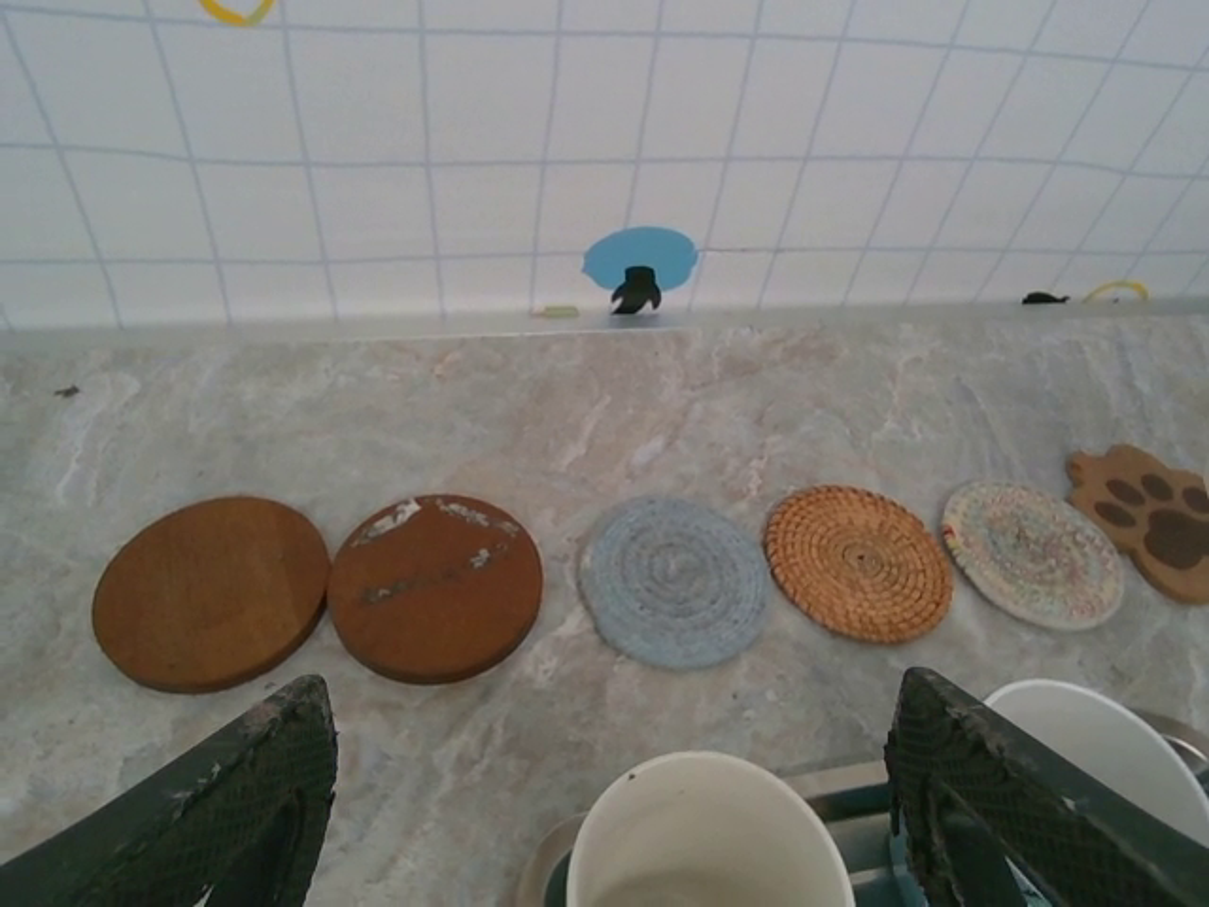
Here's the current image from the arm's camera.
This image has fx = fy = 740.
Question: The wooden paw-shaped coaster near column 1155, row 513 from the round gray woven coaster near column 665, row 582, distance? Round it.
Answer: 33 centimetres

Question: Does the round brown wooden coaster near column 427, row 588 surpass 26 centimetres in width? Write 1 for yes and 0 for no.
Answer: 0

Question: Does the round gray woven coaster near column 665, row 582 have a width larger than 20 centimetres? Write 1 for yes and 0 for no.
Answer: 0

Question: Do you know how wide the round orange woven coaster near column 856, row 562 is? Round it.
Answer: 11 centimetres

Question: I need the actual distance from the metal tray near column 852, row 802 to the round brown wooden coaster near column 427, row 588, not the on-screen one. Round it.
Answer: 22 centimetres

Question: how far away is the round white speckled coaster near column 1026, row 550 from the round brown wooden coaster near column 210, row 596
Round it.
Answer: 45 centimetres

